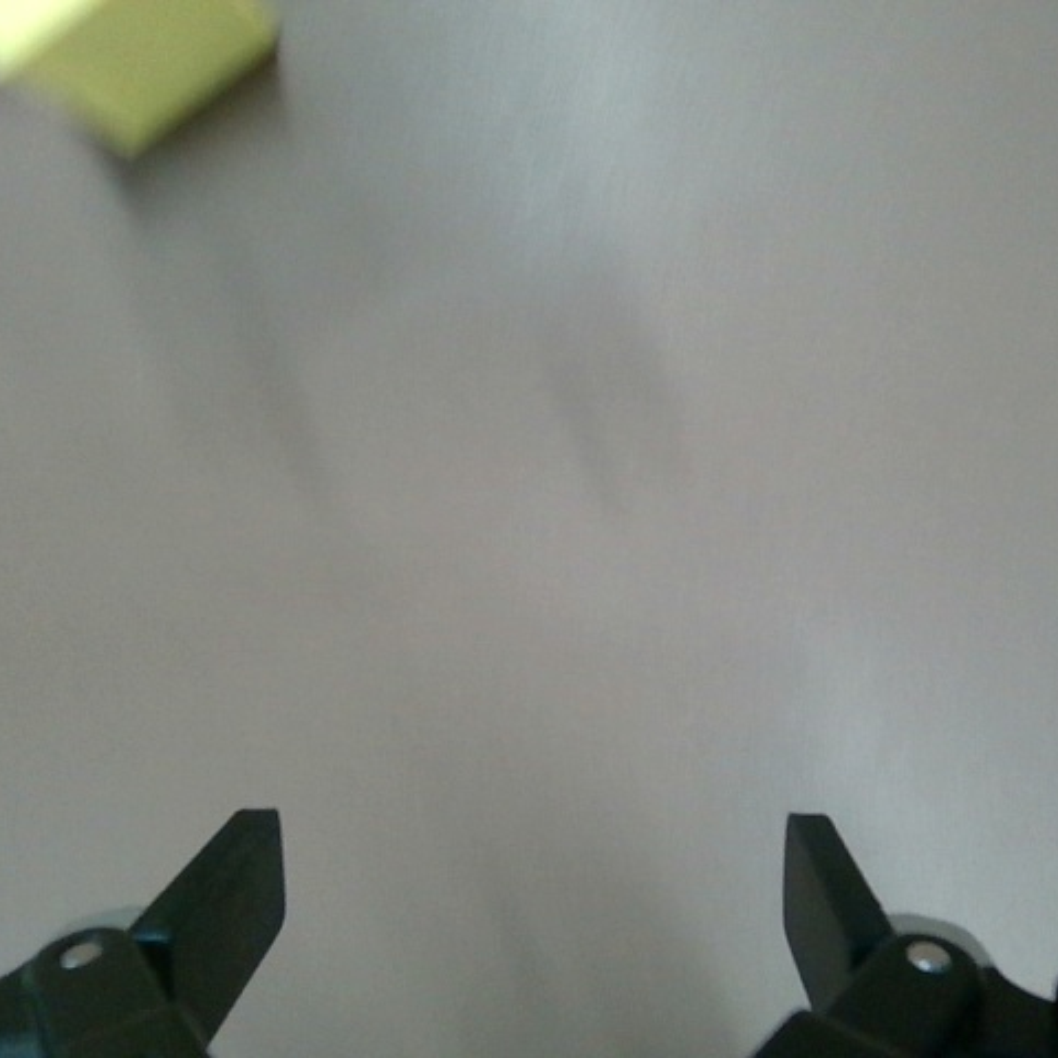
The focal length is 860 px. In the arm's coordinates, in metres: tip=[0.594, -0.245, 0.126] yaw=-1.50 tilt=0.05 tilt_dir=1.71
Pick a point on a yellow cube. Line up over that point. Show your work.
Yellow cube: pixel (131, 67)
Where the gripper would land: (577, 684)
Offset right in the picture ≈ -0.126 m
Offset up in the picture ≈ 0.195 m
Picture right, in the arm's axes = (cos(yaw), sin(yaw)) = (cos(-1.50), sin(-1.50)) = (0.071, -0.997)
Picture up, in the arm's axes = (-sin(yaw), cos(yaw)) = (0.997, 0.071)
Move = offset right * picture right + offset up * picture up = -0.126 * (0.071, -0.997) + 0.195 * (0.997, 0.071) = (0.185, 0.139) m
Target = tip + move = (0.594, -0.245) + (0.185, 0.139) = (0.779, -0.106) m
Length of the move = sqrt(0.185^2 + 0.139^2) = 0.231 m
Lined up before moving (within 0.02 m)? 0.231 >= 0.02, so no
